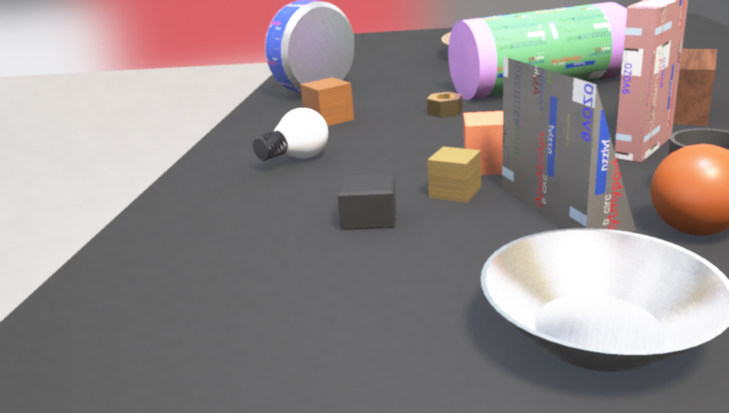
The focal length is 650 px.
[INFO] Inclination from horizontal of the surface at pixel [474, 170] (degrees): 90
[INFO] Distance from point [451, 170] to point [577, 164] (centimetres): 7.7
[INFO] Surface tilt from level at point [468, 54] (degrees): 90
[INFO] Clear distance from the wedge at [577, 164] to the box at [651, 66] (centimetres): 5.6
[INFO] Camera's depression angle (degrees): 24
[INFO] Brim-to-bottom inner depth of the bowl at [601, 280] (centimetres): 2.0
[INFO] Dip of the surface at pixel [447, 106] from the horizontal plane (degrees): 90
